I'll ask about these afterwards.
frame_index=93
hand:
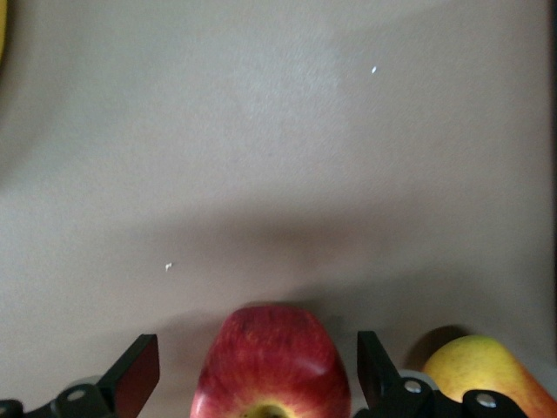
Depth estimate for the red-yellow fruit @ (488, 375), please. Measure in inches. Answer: 5.8 inches.
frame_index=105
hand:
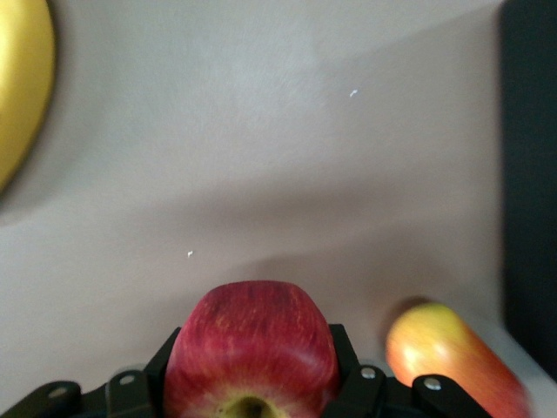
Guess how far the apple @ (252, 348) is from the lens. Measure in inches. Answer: 4.4 inches.
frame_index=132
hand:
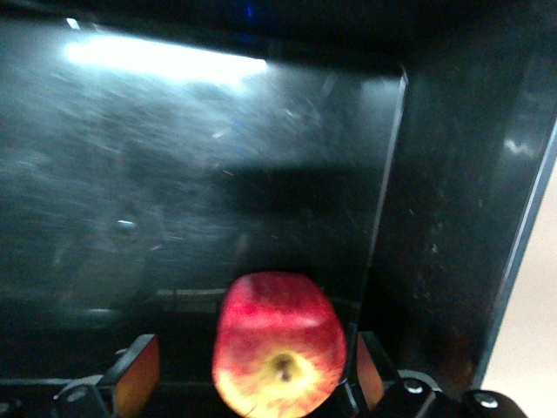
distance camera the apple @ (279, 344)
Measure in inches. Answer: 6.1 inches.
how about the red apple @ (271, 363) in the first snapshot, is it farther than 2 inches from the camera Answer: Yes.
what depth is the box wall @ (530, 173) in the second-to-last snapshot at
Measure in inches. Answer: 7.8 inches.
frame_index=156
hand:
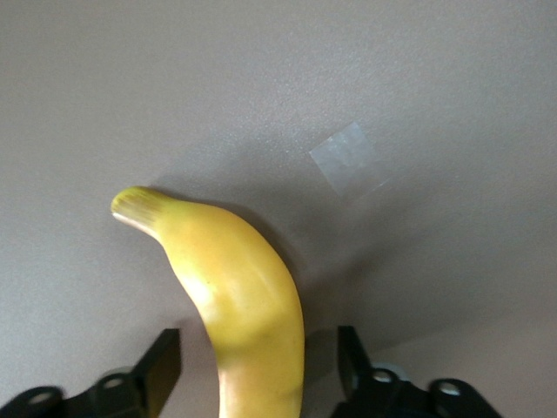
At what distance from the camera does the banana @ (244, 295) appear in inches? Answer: 5.0 inches.
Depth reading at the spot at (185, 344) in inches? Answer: 6.2 inches.
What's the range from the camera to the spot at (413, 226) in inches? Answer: 5.7 inches.
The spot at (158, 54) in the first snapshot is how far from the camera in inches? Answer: 6.3 inches.
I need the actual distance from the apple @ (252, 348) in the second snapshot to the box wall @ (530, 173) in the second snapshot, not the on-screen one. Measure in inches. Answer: 7.5 inches.
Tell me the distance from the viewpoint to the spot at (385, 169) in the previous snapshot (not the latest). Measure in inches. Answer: 7.9 inches.
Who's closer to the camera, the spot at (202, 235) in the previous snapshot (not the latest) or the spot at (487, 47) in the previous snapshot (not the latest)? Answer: The spot at (487, 47) in the previous snapshot (not the latest).
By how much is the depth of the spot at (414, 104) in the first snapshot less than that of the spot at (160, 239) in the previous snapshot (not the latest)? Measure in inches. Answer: 1.3 inches.
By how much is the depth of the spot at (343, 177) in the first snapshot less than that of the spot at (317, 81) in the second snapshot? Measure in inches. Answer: 1.2 inches.
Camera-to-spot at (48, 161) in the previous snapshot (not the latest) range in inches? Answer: 7.1 inches.
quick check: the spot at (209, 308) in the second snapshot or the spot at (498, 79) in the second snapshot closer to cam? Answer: The spot at (209, 308) in the second snapshot.
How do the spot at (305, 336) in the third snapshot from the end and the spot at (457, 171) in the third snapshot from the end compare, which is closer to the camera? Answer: The spot at (305, 336) in the third snapshot from the end.
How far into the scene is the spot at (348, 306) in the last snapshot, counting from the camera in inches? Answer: 5.9 inches.
